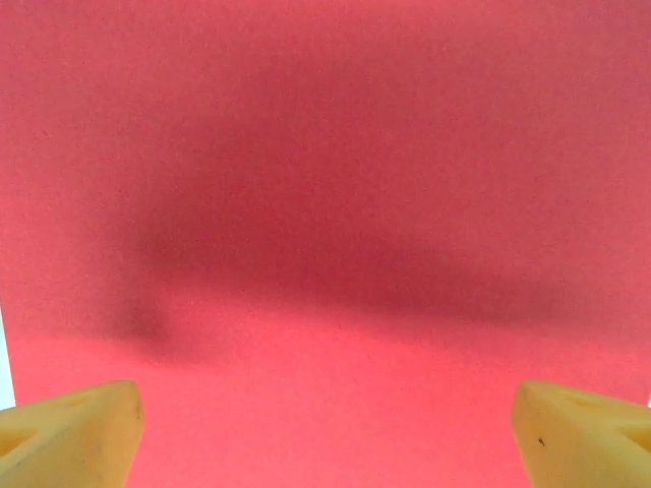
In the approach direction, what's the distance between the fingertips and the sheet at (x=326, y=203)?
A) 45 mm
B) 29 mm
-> B)
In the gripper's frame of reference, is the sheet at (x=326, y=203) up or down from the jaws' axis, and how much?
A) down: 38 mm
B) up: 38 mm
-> B)
